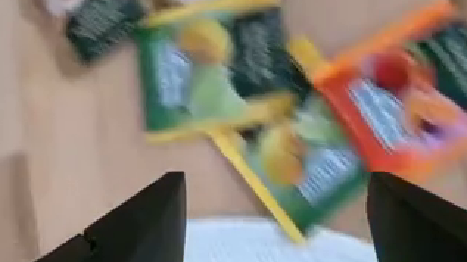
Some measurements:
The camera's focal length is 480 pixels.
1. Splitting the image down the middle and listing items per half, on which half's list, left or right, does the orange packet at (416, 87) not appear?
left
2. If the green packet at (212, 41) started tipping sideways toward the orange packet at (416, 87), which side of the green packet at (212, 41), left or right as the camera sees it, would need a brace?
right
